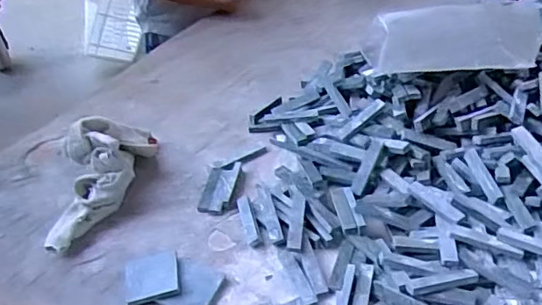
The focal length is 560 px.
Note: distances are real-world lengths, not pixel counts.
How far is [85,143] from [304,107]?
25.8 cm

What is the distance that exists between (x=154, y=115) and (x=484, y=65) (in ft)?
1.269

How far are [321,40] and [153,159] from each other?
321 millimetres

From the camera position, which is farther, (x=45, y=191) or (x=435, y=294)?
(x=45, y=191)

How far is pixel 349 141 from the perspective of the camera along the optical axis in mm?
599

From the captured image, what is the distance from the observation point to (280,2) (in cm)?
88.8

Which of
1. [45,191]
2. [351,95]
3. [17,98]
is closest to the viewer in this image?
[45,191]

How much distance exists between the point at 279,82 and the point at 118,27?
2.715 feet

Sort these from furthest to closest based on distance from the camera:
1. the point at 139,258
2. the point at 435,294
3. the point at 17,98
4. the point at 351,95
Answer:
the point at 17,98
the point at 351,95
the point at 139,258
the point at 435,294

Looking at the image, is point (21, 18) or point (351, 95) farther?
point (21, 18)

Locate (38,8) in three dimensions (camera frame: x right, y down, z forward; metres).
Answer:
(-0.639, -0.395, 1.541)

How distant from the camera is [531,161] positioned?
0.524m

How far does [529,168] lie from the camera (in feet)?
1.709

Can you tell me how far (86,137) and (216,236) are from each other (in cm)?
16.2

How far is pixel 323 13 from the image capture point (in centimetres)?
86.5

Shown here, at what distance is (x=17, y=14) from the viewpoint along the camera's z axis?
56.94 inches

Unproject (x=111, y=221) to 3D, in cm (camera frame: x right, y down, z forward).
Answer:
(-16.1, 7.0, 56.5)

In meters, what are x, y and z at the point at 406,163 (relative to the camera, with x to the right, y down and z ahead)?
(0.141, 0.012, 0.580)

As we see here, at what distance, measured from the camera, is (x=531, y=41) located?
591 mm

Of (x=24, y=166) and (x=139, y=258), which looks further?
(x=24, y=166)

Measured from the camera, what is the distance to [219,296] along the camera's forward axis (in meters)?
0.497

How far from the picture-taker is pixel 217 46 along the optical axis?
0.800 metres

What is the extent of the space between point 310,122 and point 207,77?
17.5 centimetres
